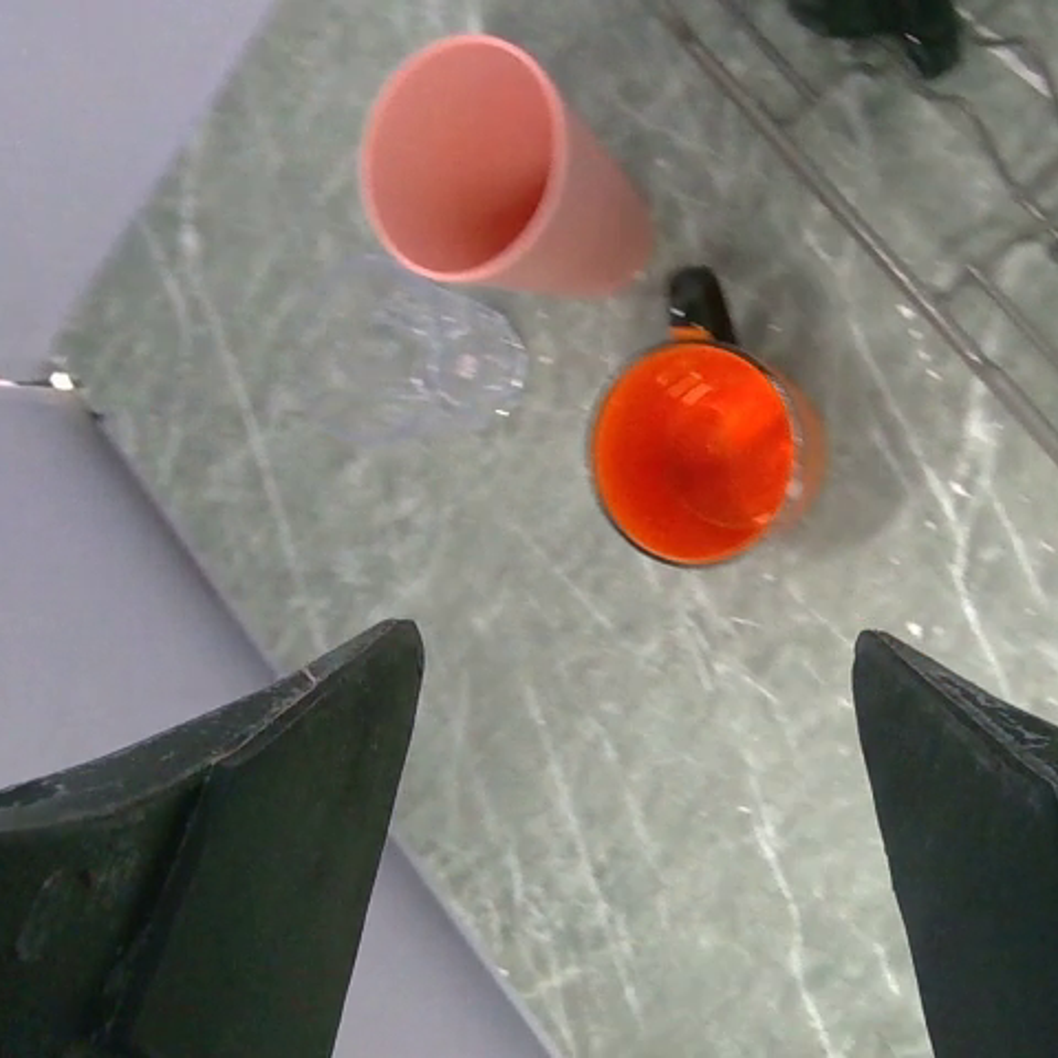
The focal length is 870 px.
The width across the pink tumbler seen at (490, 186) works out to 85 mm.
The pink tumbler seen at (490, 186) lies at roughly 387 mm from the camera.
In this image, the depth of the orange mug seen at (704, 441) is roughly 418 mm.
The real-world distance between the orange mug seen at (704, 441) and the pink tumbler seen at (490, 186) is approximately 152 mm.
